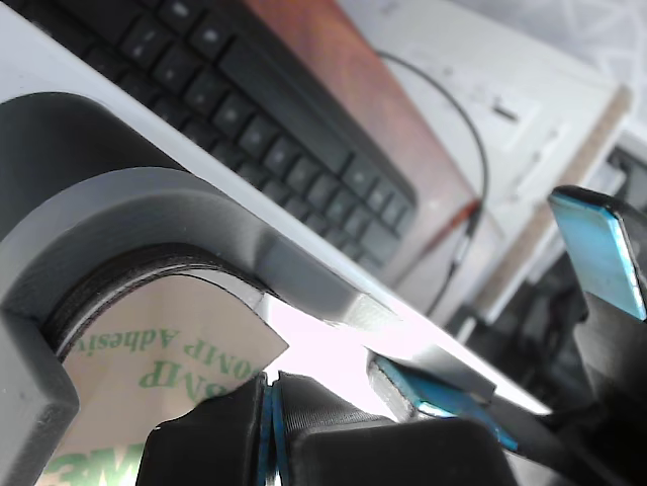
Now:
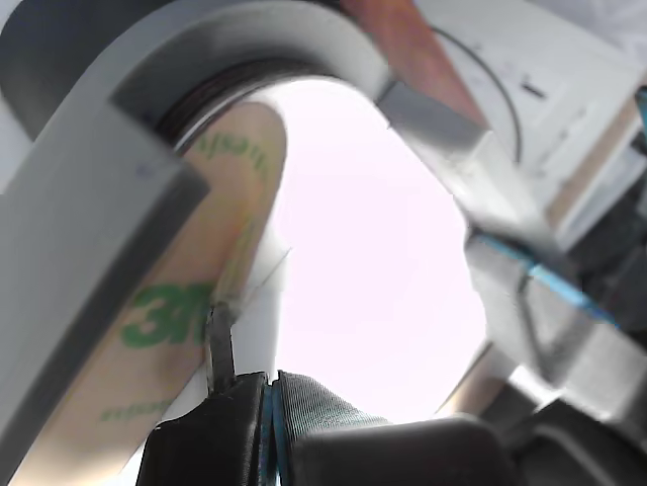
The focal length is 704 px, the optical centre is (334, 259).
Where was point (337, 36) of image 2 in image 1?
[208, 215]
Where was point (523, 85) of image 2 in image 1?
[494, 108]
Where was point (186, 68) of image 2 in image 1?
[62, 271]
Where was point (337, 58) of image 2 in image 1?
[209, 232]
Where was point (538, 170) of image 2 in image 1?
[511, 195]
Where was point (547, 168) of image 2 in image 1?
[520, 192]
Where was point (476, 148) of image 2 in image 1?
[346, 312]
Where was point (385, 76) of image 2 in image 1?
[265, 239]
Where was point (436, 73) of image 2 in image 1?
[396, 115]
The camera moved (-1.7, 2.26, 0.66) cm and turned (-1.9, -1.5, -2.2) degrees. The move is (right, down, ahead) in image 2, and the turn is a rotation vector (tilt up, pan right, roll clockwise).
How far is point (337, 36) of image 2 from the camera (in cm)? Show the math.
In image 1: (208, 215)
Lens distortion: too large to triangulate
Estimated depth: about 10.1 cm
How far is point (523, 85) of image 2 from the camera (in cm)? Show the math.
In image 1: (494, 108)
Lens distortion: too large to triangulate
Estimated depth: about 178.7 cm
